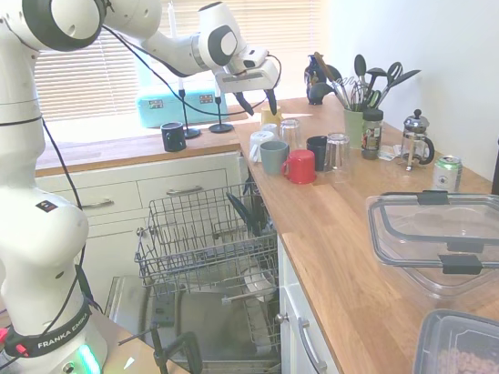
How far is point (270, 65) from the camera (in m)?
0.953
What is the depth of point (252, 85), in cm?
100.5
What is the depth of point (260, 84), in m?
0.990
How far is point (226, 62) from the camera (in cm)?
86.8
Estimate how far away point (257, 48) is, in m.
0.960
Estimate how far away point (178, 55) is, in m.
0.876
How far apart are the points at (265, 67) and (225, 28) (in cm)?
14.6
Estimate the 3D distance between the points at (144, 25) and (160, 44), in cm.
17.3
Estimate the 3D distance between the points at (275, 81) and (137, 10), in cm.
42.0
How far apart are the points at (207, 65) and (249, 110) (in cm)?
26.4
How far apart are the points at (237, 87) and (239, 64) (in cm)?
10.6
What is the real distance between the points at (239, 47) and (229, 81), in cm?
12.8
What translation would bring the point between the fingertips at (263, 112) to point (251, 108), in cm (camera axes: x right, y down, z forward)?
-3.7, -1.3, 1.6
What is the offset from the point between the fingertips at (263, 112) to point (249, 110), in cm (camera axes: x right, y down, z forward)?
-4.5, -0.6, 0.5
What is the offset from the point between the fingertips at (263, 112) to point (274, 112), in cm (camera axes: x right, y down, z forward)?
3.2, 0.4, -3.7
